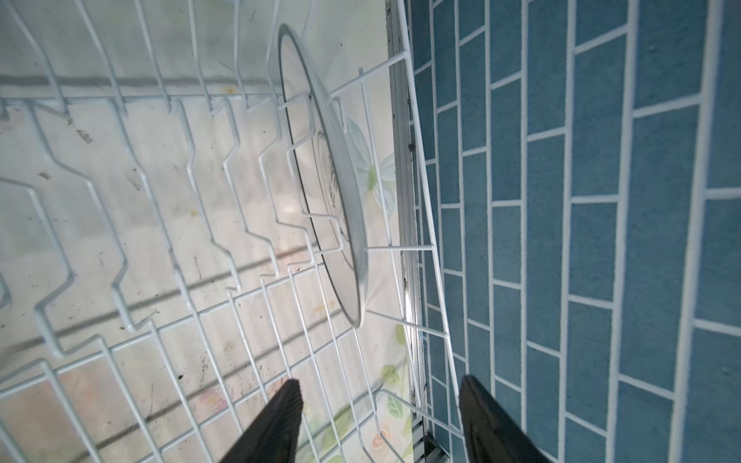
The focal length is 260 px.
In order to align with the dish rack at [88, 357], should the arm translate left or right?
Left, I think.
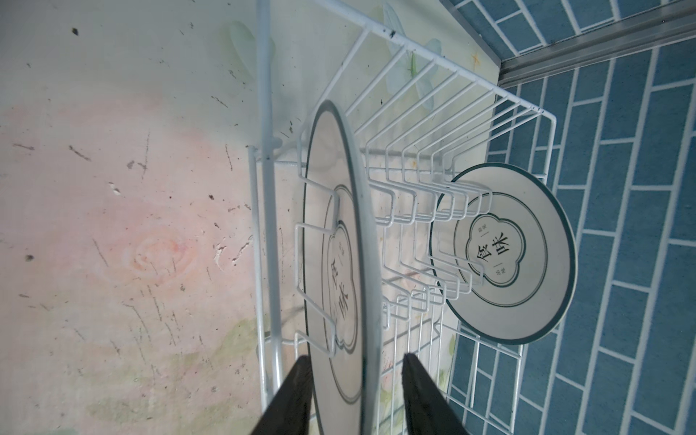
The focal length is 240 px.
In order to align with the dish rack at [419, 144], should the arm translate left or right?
Right, I think.
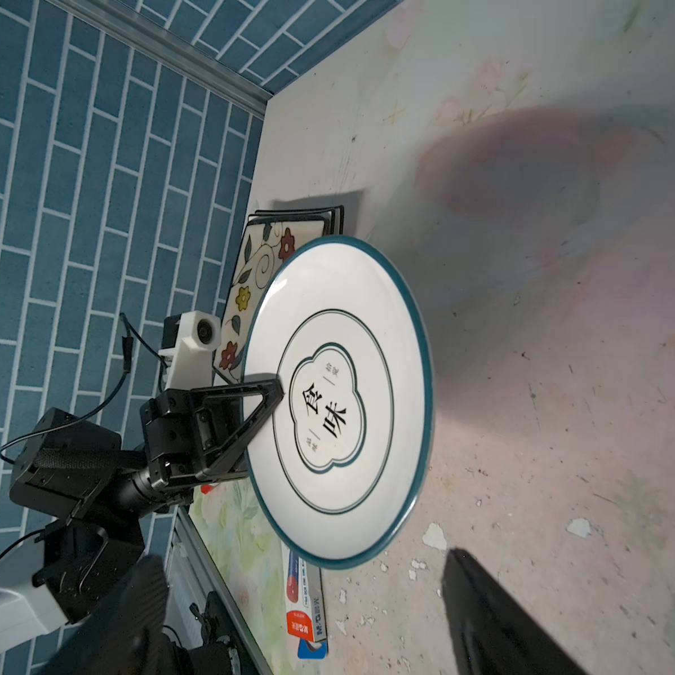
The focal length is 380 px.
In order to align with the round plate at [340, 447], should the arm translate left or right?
Right, I think.
